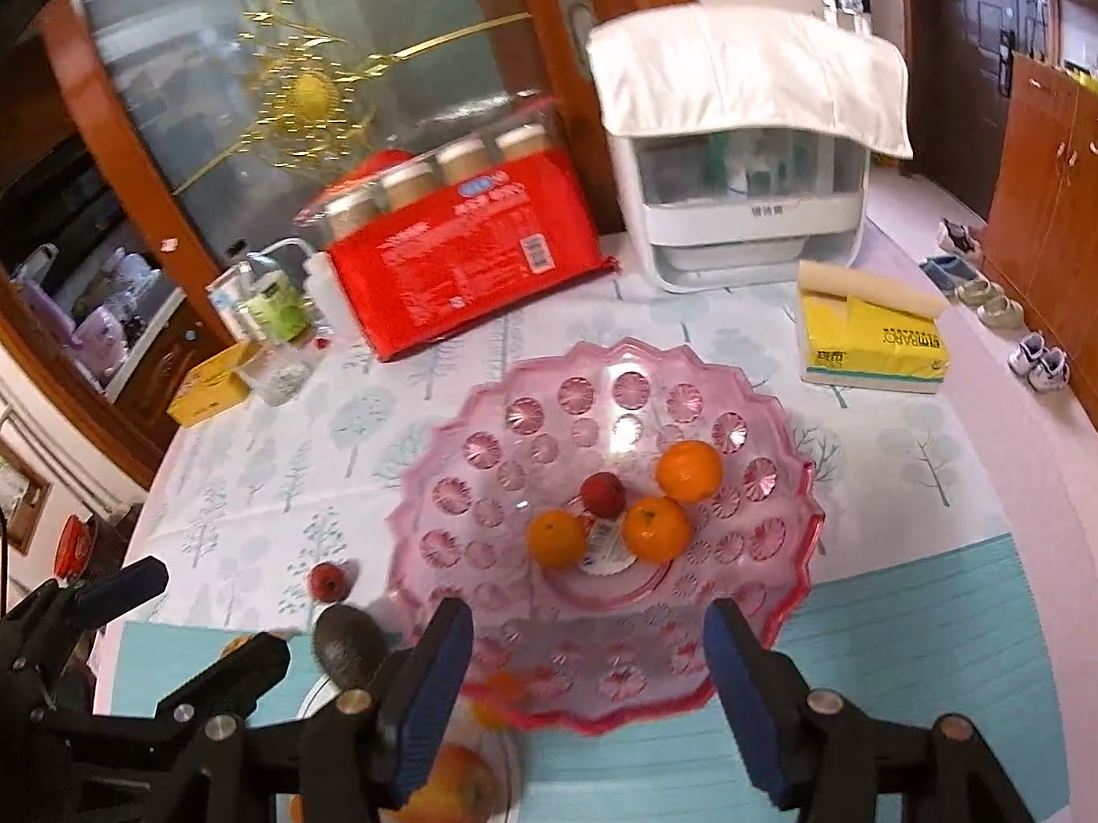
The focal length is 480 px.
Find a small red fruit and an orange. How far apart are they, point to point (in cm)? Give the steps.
Small red fruit: at (600, 491), depth ≈ 33.5 cm
Orange: at (688, 470), depth ≈ 30.5 cm
Offset in the image plane ≈ 5.7 cm
Depth offset = 33.5 - 30.5 = 3.0 cm
Distance = √(offset in the image plane² + depth offset²) = √(5.7² + 3.0²) = 6.4 cm
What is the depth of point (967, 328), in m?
0.39
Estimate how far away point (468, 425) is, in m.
0.36
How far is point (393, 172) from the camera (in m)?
0.41
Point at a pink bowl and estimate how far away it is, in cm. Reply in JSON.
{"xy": [600, 640], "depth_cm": 29.0}
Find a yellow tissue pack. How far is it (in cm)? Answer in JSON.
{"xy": [854, 342], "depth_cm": 34.1}
